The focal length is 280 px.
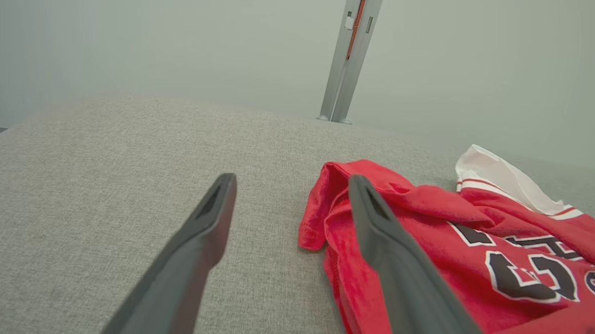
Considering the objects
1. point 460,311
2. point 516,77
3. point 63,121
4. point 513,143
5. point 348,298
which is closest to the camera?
point 460,311

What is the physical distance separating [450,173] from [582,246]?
0.146m

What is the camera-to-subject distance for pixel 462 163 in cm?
31.1

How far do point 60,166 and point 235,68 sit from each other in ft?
1.707

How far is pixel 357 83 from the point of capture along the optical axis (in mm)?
732

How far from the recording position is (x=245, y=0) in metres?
0.619

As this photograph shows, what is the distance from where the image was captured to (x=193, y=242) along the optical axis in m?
0.072

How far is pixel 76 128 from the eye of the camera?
0.309m

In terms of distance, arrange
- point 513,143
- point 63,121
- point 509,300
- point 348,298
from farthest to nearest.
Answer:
point 513,143 → point 63,121 → point 509,300 → point 348,298

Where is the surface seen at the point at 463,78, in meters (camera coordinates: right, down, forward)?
(0.427, -0.228, 0.732)

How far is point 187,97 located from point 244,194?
575 mm

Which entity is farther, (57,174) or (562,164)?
(562,164)

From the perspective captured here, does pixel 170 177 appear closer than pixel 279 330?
No

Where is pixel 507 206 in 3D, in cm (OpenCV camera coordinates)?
(19.9, 3.8, 26.9)

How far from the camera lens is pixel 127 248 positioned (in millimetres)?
192

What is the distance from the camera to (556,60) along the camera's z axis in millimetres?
714

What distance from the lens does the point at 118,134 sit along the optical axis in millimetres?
306

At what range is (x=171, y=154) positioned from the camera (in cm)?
28.9

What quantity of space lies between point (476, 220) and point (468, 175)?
0.280 ft

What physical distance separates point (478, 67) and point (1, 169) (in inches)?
35.98

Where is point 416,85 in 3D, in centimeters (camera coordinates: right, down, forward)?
(30.8, -21.3, 73.8)

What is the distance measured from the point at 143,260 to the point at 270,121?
0.261m

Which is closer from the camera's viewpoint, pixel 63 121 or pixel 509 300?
pixel 509 300
